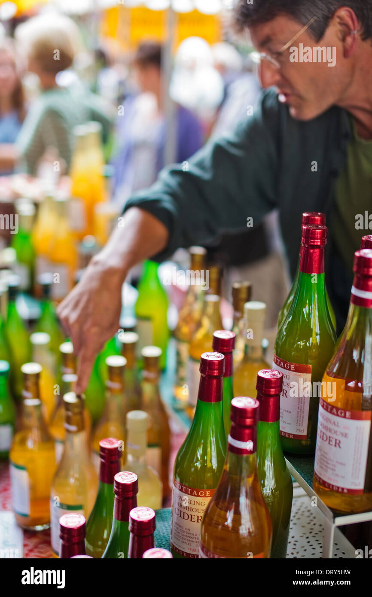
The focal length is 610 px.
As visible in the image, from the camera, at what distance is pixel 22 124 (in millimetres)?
3984

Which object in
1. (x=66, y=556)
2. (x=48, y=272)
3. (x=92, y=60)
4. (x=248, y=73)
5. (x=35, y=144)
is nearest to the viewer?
(x=66, y=556)

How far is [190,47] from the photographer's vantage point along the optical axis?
16.7 feet

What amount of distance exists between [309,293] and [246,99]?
85.8 inches

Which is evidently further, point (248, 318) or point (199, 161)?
point (199, 161)

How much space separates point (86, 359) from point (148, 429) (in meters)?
0.30

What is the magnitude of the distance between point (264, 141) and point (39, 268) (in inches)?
39.6

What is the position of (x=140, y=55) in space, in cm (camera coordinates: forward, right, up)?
(357, -27, 143)

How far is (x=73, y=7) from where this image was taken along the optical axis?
5.72 meters

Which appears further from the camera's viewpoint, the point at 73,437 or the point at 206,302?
the point at 206,302

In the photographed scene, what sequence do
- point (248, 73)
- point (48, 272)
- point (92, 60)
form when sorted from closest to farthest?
point (48, 272), point (248, 73), point (92, 60)

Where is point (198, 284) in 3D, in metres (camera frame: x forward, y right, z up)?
(1.71, 0.04, 0.04)

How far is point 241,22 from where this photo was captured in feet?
3.57

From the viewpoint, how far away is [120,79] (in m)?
6.28

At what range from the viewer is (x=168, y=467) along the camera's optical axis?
1371mm

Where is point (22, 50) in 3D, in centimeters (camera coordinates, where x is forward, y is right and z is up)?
(331, -89, 135)

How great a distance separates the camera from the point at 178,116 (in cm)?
349

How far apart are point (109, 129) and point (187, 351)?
8.52ft

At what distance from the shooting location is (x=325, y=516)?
28.5 inches

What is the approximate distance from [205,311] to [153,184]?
2.13 m

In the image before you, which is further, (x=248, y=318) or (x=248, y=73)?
(x=248, y=73)

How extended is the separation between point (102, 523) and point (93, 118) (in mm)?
3009

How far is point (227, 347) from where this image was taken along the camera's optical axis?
33.3 inches
